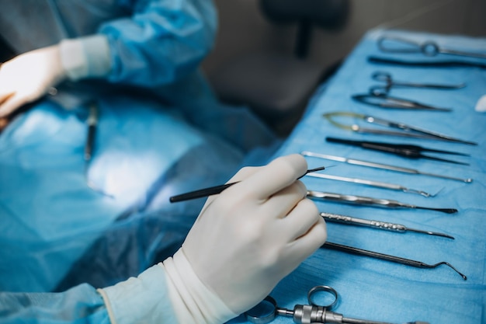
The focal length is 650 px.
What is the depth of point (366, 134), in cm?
71.1
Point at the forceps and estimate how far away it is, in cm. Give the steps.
Pixel: (389, 123)
Opposite edges: (324, 116), (476, 144)
Size in pixels = sqrt((476 - 324)**2 + (144 - 116)**2) = 155 px
Real size ~ 16.7 cm
Depth = focal length * real size / size in pixels = 650 * 16.7 / 155 = 70.0 cm
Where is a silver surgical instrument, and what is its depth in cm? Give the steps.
Pixel: (381, 166)
Opposite edges: (302, 152), (471, 182)
Size in pixels = sqrt((471 - 302)**2 + (182 - 152)**2) = 172 px
Real size ~ 17.2 cm
Depth = focal length * real size / size in pixels = 650 * 17.2 / 172 = 65.0 cm
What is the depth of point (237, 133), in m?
0.948
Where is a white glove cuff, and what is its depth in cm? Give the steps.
Pixel: (85, 57)
Opposite edges: (60, 58), (109, 55)
Size in pixels = sqrt((109 - 60)**2 + (58 - 55)**2) = 49 px
Real size ~ 6.0 cm
Depth = focal length * real size / size in pixels = 650 * 6.0 / 49 = 79.6 cm
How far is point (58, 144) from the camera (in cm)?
81.2
